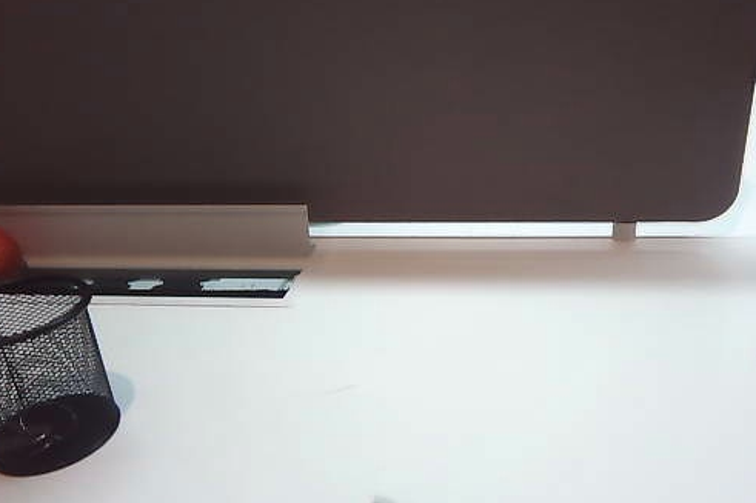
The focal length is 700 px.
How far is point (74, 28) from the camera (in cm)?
66.9
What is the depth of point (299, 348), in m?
0.562
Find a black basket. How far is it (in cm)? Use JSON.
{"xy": [20, 343], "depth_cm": 40.9}
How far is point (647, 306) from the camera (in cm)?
59.6
